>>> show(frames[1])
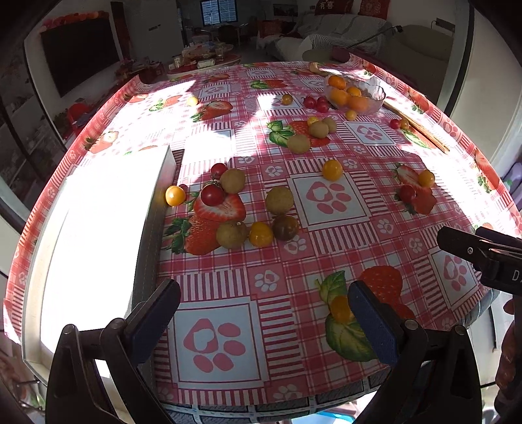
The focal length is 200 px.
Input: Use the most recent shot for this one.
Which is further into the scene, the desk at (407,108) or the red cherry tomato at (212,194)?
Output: the desk
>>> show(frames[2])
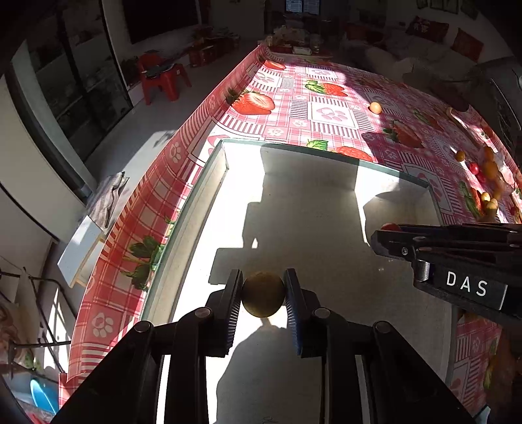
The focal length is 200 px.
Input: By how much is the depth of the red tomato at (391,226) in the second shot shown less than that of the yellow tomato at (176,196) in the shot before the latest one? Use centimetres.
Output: 5.9 cm
